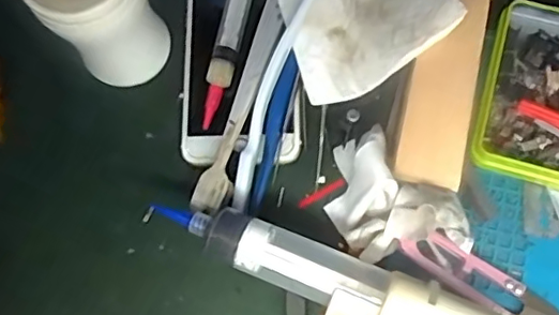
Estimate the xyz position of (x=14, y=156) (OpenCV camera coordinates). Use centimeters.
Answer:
(-14.7, 0.0, 35.1)

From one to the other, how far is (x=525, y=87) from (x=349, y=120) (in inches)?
3.98

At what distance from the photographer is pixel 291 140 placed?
1.088 ft

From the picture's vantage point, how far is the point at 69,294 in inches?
12.82

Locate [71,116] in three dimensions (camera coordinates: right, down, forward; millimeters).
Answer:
(-118, -24, 356)

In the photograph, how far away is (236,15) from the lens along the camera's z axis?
0.344 metres

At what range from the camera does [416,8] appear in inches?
13.15

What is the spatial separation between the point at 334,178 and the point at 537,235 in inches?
4.41

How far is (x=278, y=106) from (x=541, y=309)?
172mm

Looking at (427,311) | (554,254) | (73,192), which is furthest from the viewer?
(73,192)

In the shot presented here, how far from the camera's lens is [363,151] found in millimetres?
307

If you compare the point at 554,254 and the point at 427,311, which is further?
the point at 554,254

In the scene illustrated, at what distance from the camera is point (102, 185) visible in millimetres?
344

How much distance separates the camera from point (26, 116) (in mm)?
357

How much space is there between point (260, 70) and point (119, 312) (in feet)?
0.483

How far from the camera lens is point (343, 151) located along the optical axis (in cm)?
33.2

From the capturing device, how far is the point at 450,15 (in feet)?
1.037

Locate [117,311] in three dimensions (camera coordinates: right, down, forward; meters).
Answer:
(-0.084, 0.080, 0.321)

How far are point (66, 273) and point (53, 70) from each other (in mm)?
118

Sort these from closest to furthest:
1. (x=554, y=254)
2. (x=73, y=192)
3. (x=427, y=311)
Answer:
1. (x=427, y=311)
2. (x=554, y=254)
3. (x=73, y=192)

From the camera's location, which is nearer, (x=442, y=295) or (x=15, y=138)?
(x=442, y=295)

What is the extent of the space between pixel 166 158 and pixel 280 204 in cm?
6.9
